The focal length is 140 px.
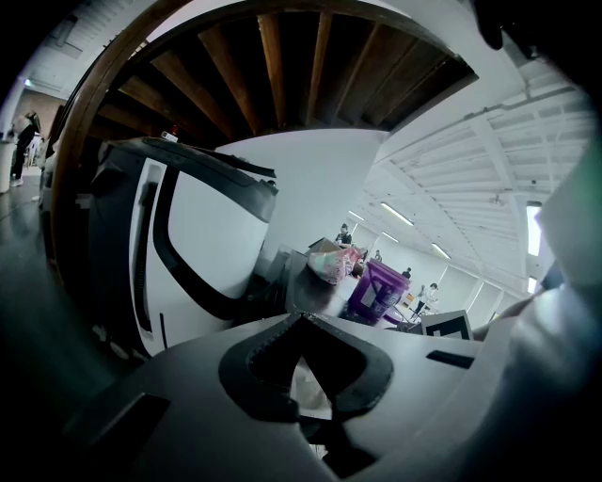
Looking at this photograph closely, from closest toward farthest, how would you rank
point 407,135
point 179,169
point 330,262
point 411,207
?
point 179,169 → point 330,262 → point 407,135 → point 411,207

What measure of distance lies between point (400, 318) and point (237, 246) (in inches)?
25.23

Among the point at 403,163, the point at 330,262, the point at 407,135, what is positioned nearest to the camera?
the point at 330,262

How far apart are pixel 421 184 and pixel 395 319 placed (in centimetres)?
286.1

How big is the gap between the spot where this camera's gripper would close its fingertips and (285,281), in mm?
317

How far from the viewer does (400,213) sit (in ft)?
11.87

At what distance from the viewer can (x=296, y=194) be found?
152.3cm

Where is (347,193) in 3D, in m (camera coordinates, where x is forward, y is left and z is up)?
(1.555, -0.559, 0.565)

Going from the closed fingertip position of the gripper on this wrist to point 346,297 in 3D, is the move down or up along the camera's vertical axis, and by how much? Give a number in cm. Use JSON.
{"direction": "down", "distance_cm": 14.6}

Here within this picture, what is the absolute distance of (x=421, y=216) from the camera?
301.8 cm

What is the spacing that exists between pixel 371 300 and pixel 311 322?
0.40 meters

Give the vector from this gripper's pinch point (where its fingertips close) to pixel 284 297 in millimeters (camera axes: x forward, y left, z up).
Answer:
(222, 44, -80)

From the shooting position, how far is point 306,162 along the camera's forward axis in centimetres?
143.2

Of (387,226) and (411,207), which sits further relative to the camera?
(387,226)

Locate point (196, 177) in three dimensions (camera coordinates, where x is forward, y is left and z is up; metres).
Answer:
(0.269, 0.237, 0.149)

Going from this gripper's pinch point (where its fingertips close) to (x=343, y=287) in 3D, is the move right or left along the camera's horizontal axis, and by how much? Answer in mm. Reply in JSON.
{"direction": "right", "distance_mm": 180}

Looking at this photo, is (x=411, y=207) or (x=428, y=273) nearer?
(x=411, y=207)

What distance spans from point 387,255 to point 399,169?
381.7cm

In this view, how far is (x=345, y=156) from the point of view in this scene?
4.693 ft

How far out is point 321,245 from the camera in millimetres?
1148

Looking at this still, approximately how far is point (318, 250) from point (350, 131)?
1.43 m

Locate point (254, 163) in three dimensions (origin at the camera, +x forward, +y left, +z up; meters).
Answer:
(1.411, 0.491, 0.867)

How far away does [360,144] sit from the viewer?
139.3cm

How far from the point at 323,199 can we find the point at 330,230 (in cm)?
37.5

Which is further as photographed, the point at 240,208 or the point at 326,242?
the point at 326,242

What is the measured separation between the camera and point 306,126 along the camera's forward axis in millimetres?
1295

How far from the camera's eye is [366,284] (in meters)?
0.43
